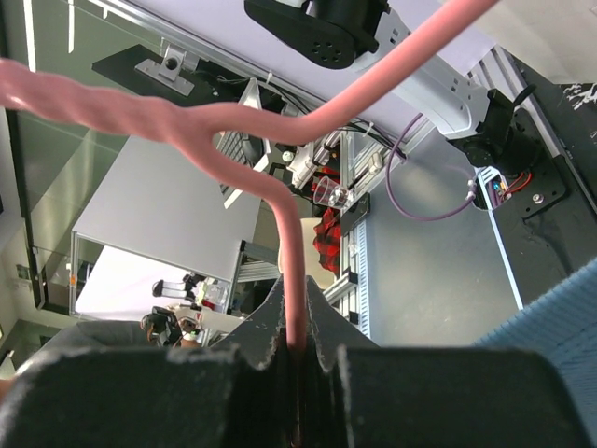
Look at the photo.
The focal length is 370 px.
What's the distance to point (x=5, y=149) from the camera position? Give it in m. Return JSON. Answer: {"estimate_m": 3.09}
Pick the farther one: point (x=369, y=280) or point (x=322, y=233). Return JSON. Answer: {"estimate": "point (x=322, y=233)"}
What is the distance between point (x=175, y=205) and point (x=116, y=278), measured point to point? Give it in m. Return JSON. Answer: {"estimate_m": 1.11}
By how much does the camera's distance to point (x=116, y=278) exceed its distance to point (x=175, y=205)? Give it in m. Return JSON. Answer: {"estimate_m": 0.64}
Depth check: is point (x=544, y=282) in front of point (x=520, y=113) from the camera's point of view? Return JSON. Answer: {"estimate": true}
